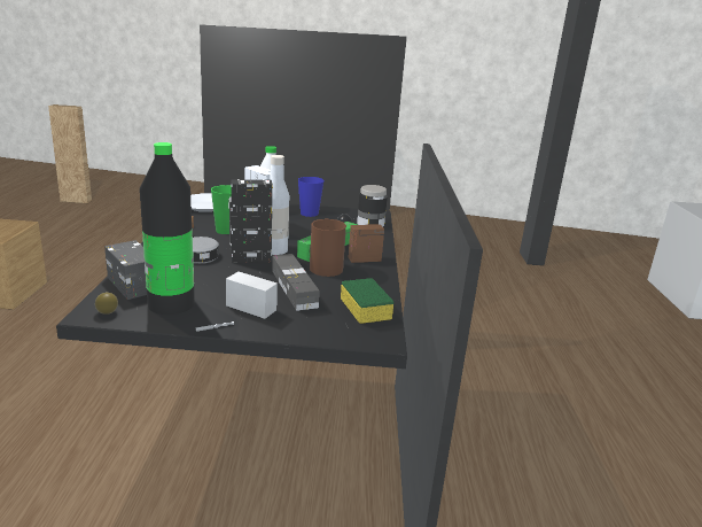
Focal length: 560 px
Camera-wise, the spot at (195, 199) or the mug located at (327, 247), which is closer?
the mug located at (327, 247)
Find the depth of the cup located at (221, 208).
roughly 4.5 ft
At what distance from the camera does the spot at (271, 152) appear?
roughly 4.9 ft
What is the distance between the camera and the spot at (127, 291)?
roughly 3.5 ft
Which is farther away in this picture, the spot at (132, 279) or the box located at (251, 221)?
the box located at (251, 221)
how far away is the mug located at (327, 247) from the box located at (251, 221)
roughly 0.6 ft
How much more distant than the bottle located at (279, 207) is the spot at (194, 199)?
roughly 1.2 ft
How much further from the lens than the spot at (279, 272) is the spot at (263, 514)?
roughly 0.8 ft
